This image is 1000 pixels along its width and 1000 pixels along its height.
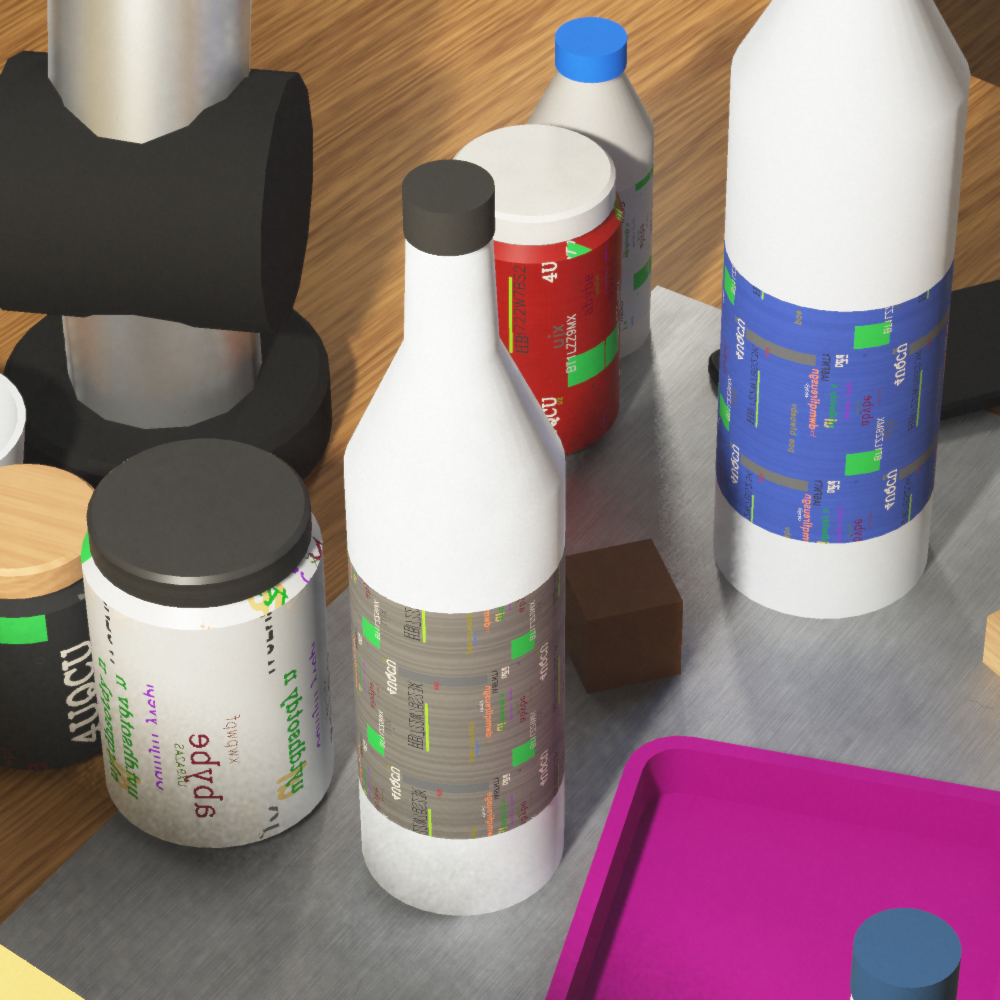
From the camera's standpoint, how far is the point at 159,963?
1317 mm

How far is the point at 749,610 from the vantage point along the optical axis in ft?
4.788

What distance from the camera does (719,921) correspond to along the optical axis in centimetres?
132.6

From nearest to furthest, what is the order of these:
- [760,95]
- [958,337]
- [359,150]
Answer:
1. [760,95]
2. [958,337]
3. [359,150]

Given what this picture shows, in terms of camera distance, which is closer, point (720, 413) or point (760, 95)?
point (760, 95)

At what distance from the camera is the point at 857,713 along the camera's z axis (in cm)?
141.3

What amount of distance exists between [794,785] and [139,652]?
253 millimetres

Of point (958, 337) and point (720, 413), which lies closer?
point (720, 413)

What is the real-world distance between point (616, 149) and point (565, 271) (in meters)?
0.077

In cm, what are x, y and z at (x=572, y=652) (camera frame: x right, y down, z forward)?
(2.9, 6.0, 143.3)

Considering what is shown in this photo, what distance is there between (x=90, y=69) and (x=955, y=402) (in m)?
0.398

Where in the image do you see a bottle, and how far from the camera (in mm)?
(457,582), 1228 mm

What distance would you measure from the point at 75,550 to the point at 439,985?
20.8cm

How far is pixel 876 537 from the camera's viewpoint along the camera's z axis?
4.698 feet

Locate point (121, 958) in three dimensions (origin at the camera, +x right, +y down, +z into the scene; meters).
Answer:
(-0.138, 0.167, 1.319)

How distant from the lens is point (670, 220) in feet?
5.455

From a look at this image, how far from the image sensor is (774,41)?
1.314m

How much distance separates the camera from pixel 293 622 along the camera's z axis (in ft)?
4.269
